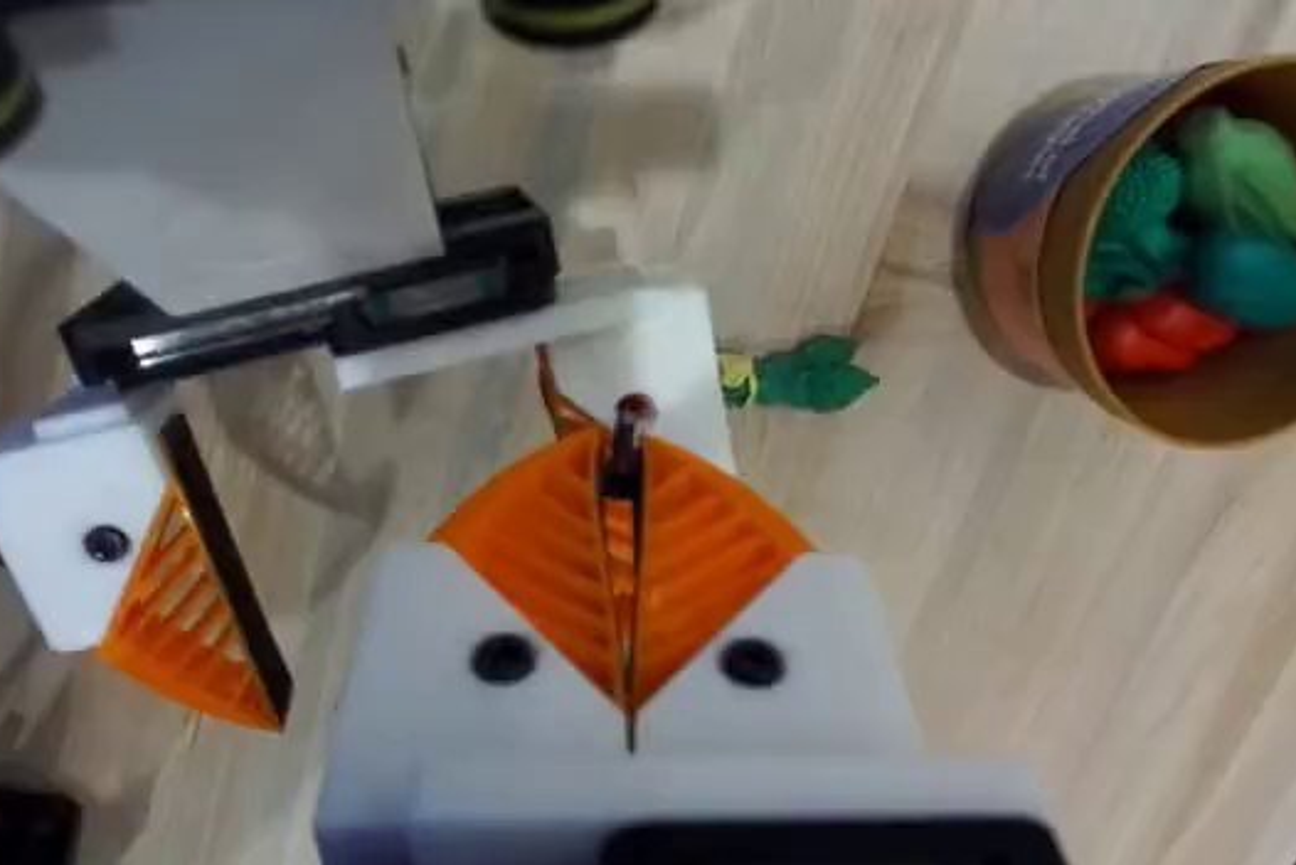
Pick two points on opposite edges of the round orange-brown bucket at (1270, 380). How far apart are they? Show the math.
Physical size ≈ 13.3 cm
Edge pixels: (1172, 77), (1172, 439)
Size in the image = 439 - 77 = 362 px
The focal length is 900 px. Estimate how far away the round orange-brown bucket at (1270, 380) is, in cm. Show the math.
Depth = focal length * physical size / size in the image = 900 * 13.3 / 362 = 33.1 cm
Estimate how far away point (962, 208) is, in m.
0.40
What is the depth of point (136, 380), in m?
0.19
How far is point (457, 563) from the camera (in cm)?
15.9
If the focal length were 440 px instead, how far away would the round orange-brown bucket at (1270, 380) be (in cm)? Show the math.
Depth = focal length * physical size / size in the image = 440 * 13.3 / 362 = 16.2 cm
